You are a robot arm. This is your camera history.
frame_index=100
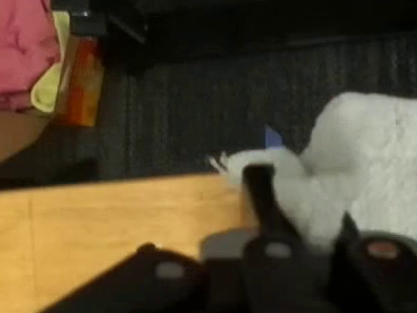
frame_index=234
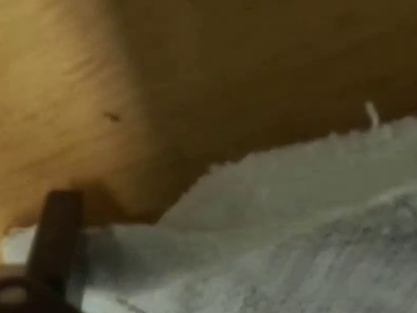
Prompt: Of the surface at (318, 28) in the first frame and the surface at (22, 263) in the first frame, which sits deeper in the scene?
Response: The surface at (318, 28) in the first frame

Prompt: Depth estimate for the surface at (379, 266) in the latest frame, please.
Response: 15.7 centimeters

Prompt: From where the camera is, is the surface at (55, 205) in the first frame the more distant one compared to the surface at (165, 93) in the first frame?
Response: No

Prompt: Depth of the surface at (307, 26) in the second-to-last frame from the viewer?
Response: 107.7 centimeters

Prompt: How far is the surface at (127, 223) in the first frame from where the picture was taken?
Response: 25.7 centimeters

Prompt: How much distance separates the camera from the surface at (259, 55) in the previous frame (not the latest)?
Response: 112.7 centimeters

